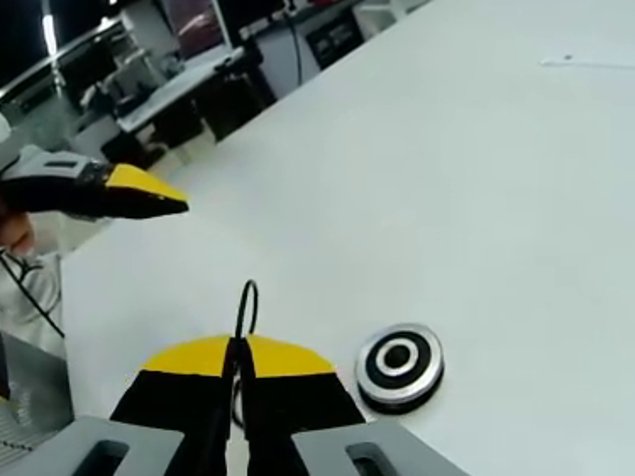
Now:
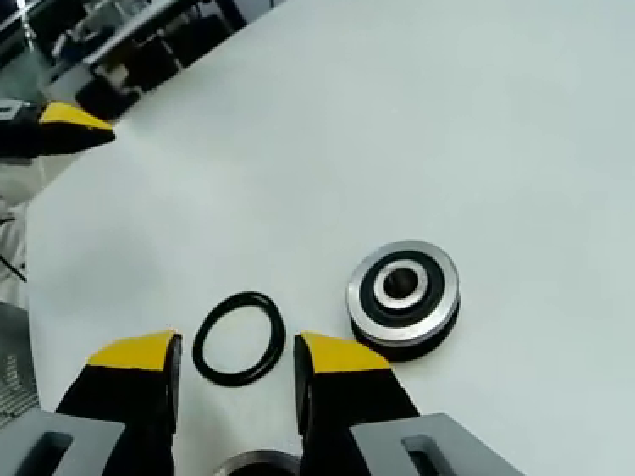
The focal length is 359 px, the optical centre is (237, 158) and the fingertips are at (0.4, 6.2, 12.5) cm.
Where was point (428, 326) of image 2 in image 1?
[416, 388]
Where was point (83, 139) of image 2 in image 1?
[152, 206]
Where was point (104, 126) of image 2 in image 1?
[176, 196]
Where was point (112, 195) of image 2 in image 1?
[154, 261]
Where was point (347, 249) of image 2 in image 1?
[355, 324]
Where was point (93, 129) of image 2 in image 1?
[165, 198]
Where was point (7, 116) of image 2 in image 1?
[72, 172]
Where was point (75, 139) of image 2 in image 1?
[144, 205]
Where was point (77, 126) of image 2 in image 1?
[147, 193]
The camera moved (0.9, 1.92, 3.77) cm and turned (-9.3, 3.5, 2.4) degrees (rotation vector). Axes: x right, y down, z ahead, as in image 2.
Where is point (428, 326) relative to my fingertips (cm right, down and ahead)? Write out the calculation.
In image 1: (416, 388)
Lens distortion: too large to triangulate
Depth ~ 9.6 cm
Right of the camera ~ 6.2 cm
Down from the camera ~ 5.5 cm
From the fingertips = (right, down, depth) - fingertips = (6.2, 5.5, 9.6) - (0.4, 6.2, 12.5) = (5.8, -0.7, -2.9) cm
Between the fingers? no
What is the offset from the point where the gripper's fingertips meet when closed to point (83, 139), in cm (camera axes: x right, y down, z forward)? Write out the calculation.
In image 1: (152, 206)
Lens distortion: too large to triangulate
Depth ~ 19.4 cm
Right of the camera ~ -8.9 cm
Down from the camera ~ -1.1 cm
From the fingertips = (right, down, depth) - fingertips = (-8.9, -1.1, 19.4) - (0.4, 6.2, 12.5) = (-9.3, -7.3, 6.9) cm
Between the fingers? no
